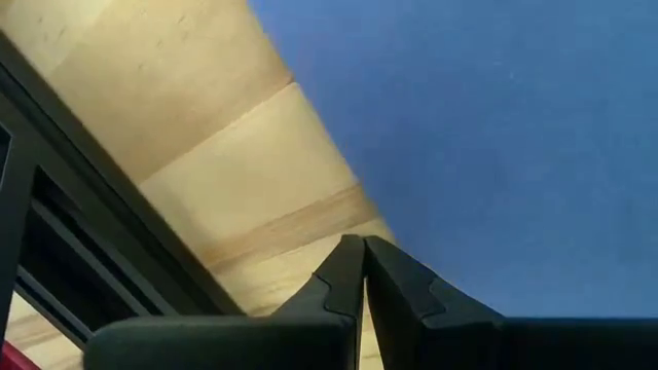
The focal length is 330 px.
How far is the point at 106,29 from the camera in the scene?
0.092m

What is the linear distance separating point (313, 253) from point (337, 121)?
4.9 cm

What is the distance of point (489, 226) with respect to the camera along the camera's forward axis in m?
0.094

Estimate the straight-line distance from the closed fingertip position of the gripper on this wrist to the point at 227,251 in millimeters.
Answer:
52

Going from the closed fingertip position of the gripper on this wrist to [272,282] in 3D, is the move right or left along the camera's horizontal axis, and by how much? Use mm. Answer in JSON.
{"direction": "left", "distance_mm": 33}

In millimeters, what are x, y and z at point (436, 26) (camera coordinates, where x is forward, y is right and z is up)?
(74, 23, 36)

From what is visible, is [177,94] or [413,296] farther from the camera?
[177,94]

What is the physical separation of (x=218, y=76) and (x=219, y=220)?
0.051m

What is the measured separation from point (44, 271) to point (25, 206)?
0.048 metres

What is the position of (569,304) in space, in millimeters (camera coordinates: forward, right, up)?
(99, 71, -35)

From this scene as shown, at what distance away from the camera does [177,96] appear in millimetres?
97

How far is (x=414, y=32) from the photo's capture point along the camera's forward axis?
0.076m

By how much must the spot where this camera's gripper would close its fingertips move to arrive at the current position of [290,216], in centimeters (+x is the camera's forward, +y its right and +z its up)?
(0.0, -2.4, 1.0)

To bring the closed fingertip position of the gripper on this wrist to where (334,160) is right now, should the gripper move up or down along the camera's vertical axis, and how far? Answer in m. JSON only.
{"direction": "up", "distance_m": 0.027}

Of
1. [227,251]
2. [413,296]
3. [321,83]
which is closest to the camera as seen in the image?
[413,296]

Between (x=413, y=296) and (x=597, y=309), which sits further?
(x=597, y=309)

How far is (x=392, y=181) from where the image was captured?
9.5cm

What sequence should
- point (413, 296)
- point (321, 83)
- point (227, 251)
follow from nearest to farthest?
1. point (413, 296)
2. point (321, 83)
3. point (227, 251)

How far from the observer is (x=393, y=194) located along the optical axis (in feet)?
0.317

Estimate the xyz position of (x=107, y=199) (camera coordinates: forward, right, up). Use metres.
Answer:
(0.115, -0.078, -0.004)

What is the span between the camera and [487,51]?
74 millimetres

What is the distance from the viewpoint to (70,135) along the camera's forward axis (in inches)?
4.30

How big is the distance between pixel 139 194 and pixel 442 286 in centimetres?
10.9

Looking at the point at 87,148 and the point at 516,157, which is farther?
the point at 87,148

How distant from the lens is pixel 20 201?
9.9 centimetres

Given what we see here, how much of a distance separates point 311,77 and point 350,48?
1.2cm

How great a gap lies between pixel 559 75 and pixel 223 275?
0.126 meters
